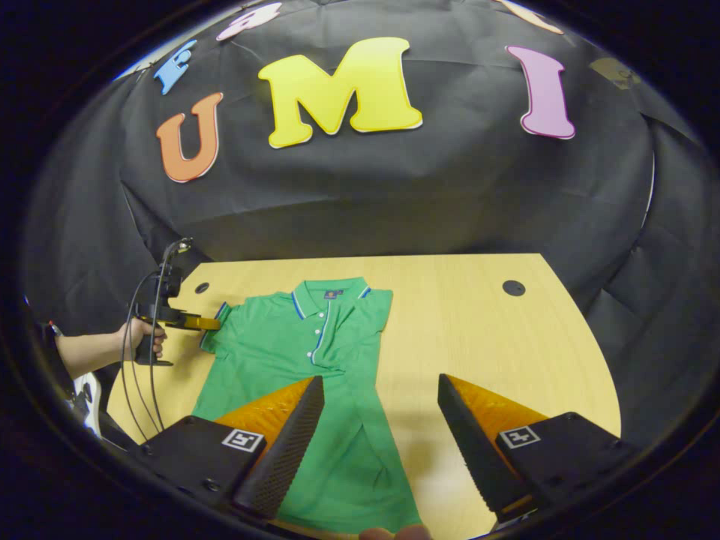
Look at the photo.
Q1. What's the as-the-crow-flies distance from pixel [490, 165] to the light wooden table @ [466, 330] in centimetres?
A1. approx. 39.5 cm

Q2. Between pixel [539, 357] and pixel [490, 165], which is nearer the lens?
A2. pixel [539, 357]

Q3. what is distance of pixel [307, 214] to the camera
Use centimetres.
A3. approx. 57.6 cm

Q4. Let me know the depth of pixel [468, 155]. Use centimetres.
A4. approx. 41.3 cm

